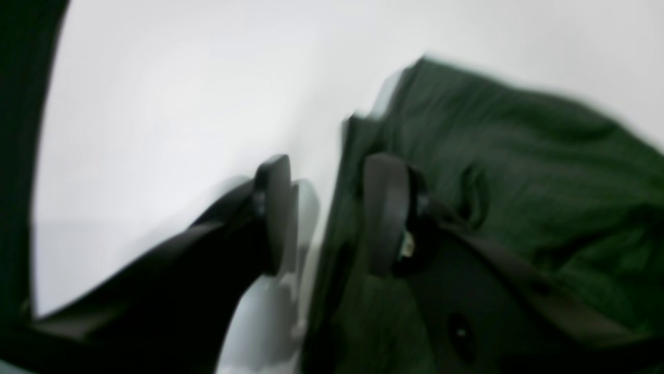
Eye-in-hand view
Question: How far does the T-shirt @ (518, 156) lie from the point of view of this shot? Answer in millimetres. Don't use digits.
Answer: one hundred seventy-one millimetres

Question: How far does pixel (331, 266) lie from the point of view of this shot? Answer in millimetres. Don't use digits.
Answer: one hundred fifty-four millimetres

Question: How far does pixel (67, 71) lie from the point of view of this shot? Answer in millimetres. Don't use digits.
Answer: one hundred twenty-four millimetres

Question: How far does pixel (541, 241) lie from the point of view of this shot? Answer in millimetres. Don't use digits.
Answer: one hundred seventy-seven millimetres

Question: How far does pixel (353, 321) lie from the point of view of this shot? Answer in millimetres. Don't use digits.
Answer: one hundred forty-seven millimetres

